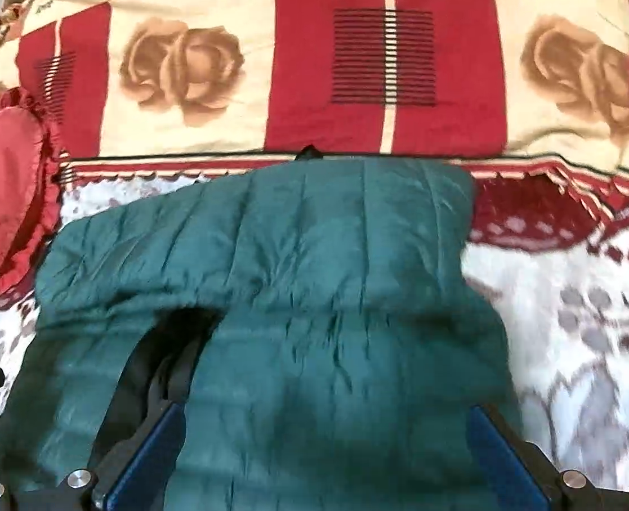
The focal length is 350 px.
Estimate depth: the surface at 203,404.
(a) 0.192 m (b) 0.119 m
(a) 0.192 m

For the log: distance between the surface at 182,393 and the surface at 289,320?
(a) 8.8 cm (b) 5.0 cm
(a) 8.8 cm

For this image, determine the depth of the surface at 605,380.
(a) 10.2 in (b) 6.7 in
(b) 6.7 in

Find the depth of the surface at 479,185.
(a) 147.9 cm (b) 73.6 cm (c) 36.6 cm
(c) 36.6 cm

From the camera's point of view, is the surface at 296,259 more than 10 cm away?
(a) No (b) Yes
(b) Yes

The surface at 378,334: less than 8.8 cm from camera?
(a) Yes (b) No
(b) No

